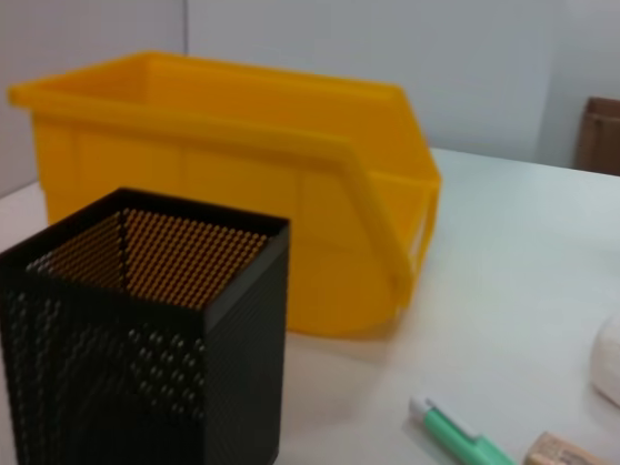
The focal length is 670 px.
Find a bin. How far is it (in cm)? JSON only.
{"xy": [323, 153], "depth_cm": 31.6}
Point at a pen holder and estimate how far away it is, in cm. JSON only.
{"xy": [141, 309], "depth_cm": 19.1}
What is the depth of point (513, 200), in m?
0.594
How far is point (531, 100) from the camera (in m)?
0.717
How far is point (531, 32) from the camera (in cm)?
69.3
